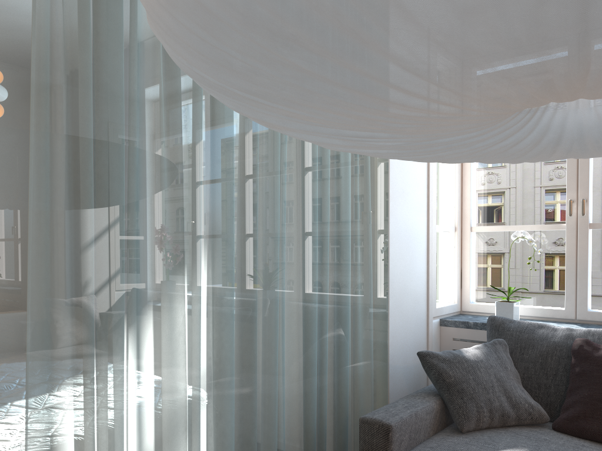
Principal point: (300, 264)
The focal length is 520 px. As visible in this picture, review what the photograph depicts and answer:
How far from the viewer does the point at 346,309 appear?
2420 millimetres

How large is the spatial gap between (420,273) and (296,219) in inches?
45.1

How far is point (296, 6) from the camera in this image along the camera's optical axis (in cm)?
57

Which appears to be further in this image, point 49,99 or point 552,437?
point 552,437

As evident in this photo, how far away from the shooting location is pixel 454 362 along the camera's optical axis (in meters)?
2.43

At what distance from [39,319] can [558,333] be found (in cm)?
229

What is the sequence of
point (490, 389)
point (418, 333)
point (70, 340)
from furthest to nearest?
point (418, 333)
point (490, 389)
point (70, 340)

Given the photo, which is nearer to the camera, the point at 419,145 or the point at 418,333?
the point at 419,145

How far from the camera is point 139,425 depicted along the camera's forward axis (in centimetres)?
157

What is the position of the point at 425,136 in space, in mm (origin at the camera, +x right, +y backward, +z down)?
(229, -952, -235)

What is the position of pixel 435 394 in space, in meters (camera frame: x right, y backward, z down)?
(0.63, -2.44, 0.61)

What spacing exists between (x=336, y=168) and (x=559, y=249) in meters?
59.6

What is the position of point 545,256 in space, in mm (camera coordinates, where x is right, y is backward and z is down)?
(26482, -56226, -827)

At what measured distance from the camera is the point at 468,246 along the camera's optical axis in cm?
341

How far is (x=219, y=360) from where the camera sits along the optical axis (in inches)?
71.4

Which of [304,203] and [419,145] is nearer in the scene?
[419,145]

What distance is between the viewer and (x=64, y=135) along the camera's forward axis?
1.38m

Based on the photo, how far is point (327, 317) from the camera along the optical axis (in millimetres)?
2301

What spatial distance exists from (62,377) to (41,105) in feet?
2.33

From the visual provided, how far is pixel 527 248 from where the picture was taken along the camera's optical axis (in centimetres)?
5753

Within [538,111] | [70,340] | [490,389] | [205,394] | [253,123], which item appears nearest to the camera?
[538,111]

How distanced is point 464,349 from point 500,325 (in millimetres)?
298

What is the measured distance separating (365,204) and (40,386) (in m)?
1.66
